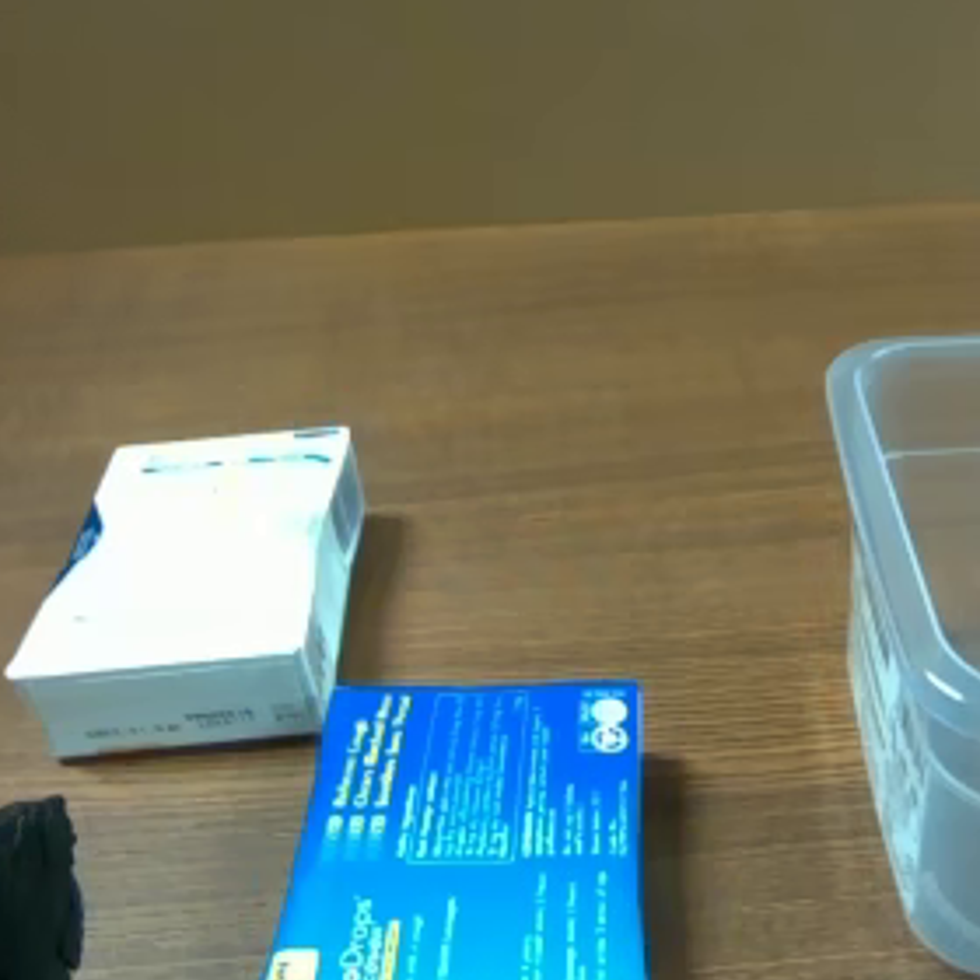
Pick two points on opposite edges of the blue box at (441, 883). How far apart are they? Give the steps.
Actual size: about 7.5 cm
Edge pixels: (292, 883), (638, 883)
Size in the image = 638 - 292 = 346 px
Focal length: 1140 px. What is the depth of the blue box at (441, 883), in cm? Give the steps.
Depth = focal length * actual size / size in the image = 1140 * 7.5 / 346 = 24.7 cm
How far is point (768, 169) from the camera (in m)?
0.612
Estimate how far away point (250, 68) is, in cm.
57.5
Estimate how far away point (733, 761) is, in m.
0.311
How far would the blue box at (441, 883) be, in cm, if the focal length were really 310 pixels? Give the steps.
Depth = focal length * actual size / size in the image = 310 * 7.5 / 346 = 6.7 cm
